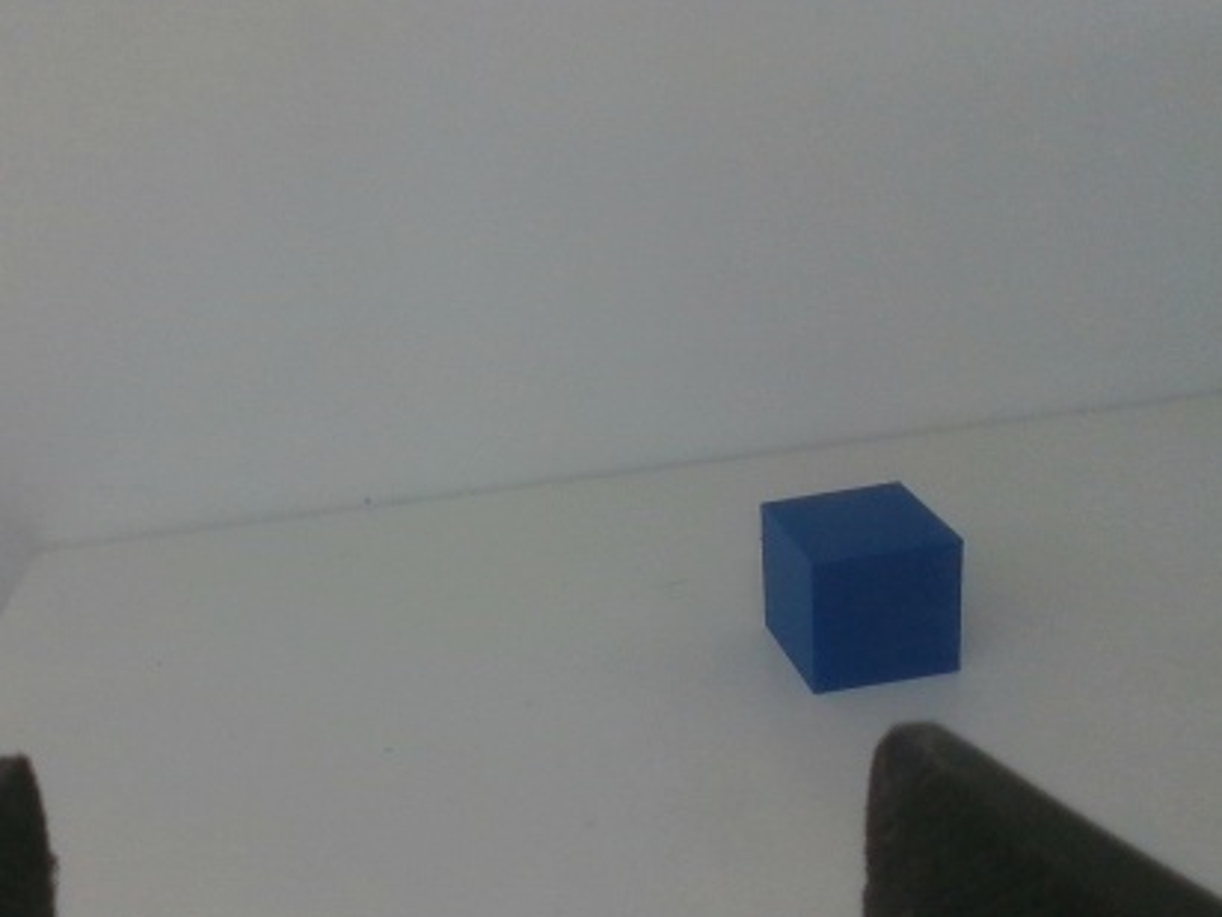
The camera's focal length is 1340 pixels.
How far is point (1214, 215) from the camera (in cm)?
59.6
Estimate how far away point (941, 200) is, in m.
0.59
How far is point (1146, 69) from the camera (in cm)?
57.0
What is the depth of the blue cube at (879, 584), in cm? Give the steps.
Physical size ≈ 6.3 cm
Opposite edges: (766, 601), (960, 572)
Size in the image = √((960 - 766)² + (601 - 572)²) = 196 px
Depth = focal length · physical size / size in the image = 1340 · 6.3 / 196 = 43.1 cm
